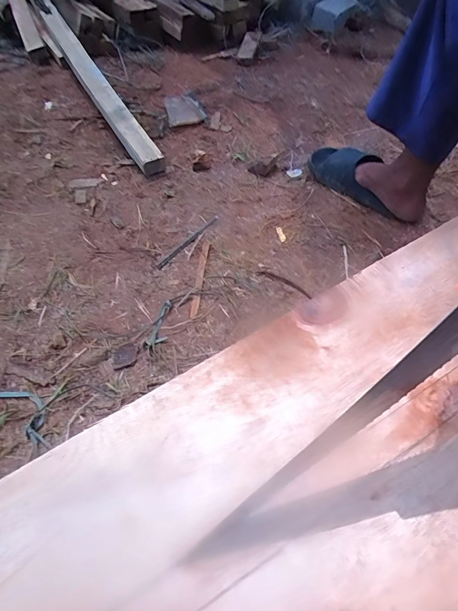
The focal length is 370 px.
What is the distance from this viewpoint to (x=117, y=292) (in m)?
0.74

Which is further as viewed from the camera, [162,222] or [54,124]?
[54,124]

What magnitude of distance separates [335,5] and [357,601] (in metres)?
1.99

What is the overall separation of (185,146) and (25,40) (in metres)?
0.88

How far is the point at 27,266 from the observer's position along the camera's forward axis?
0.80 m

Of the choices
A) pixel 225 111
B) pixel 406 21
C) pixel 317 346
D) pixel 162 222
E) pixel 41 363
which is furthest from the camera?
pixel 406 21

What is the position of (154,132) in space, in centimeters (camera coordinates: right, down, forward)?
(-21.6, -50.0, 106.8)

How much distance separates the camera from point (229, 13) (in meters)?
1.36

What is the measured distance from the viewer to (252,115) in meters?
1.07

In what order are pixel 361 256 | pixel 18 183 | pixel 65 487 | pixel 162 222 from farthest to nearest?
1. pixel 18 183
2. pixel 162 222
3. pixel 361 256
4. pixel 65 487

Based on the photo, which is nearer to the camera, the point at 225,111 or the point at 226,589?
the point at 226,589

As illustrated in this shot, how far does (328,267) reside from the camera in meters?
0.74

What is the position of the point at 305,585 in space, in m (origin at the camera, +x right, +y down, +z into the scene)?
(0.059, 0.217, 0.286)

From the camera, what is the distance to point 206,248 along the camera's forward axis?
77.9cm

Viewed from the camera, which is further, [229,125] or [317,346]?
[229,125]

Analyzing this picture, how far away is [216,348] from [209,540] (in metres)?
0.36

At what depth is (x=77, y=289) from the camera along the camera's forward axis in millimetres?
747

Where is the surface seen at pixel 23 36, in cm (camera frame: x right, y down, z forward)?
(-76.4, -99.8, 137.4)

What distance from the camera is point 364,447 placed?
1.111 feet

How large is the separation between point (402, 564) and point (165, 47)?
1.59 metres

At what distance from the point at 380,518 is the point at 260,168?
81.1 cm

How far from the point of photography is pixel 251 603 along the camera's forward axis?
0.28 meters

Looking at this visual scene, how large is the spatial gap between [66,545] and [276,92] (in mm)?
1232
